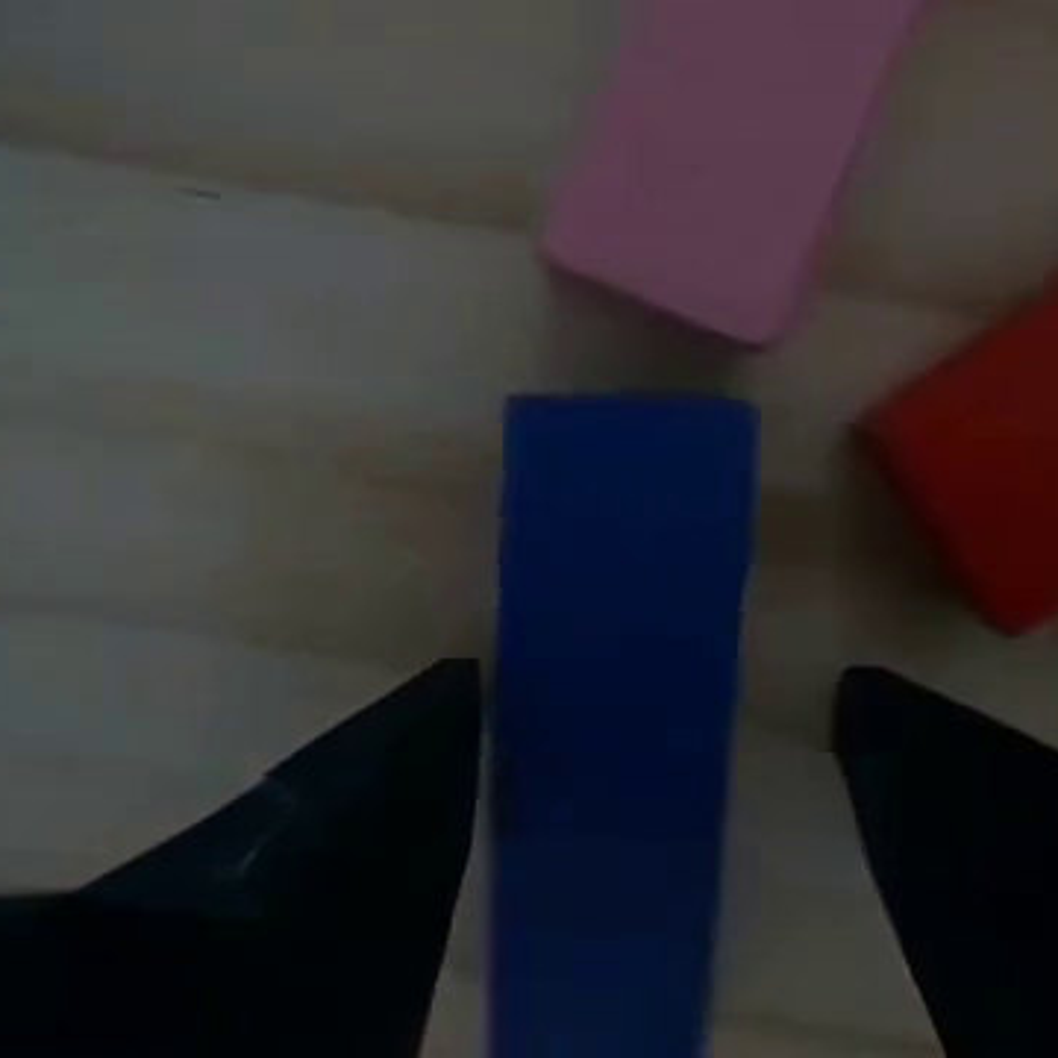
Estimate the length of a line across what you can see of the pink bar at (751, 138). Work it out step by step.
Physical size ≈ 2.3 cm
Opposite edges: (612, 82), (841, 175)
Size in pixels = √((841 - 612)² + (175 - 82)²) = 247 px
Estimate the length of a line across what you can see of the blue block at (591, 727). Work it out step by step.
Physical size ≈ 2.3 cm
Opposite edges: (492, 722), (729, 734)
Size in pixels = √((729 - 492)² + (734 - 722)²) = 237 px
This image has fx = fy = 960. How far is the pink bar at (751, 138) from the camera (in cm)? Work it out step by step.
Distance from the camera = focal length · physical size / size in pixels = 960 · 2.3 / 247 = 8.9 cm
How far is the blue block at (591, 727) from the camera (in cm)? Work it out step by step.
Distance from the camera = focal length · physical size / size in pixels = 960 · 2.3 / 237 = 9.3 cm
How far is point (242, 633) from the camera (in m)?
0.12
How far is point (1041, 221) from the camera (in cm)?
10.0
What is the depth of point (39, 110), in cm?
10.6
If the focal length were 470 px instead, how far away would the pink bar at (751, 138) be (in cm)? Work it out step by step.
Distance from the camera = focal length · physical size / size in pixels = 470 · 2.3 / 247 = 4.4 cm
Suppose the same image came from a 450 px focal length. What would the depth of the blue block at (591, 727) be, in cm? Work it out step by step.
Distance from the camera = focal length · physical size / size in pixels = 450 · 2.3 / 237 = 4.4 cm
